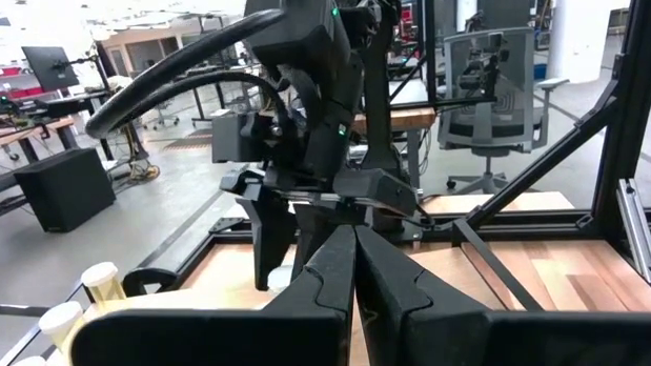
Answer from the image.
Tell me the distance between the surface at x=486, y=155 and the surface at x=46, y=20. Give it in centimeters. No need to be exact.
~524cm
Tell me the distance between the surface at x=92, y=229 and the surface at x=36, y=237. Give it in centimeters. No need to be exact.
~49cm
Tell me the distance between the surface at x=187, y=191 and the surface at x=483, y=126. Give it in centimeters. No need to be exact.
~276cm
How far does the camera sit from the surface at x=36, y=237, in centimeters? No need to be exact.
~291cm
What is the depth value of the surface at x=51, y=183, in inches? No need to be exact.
~109in
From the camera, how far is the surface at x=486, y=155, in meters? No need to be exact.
~1.95m
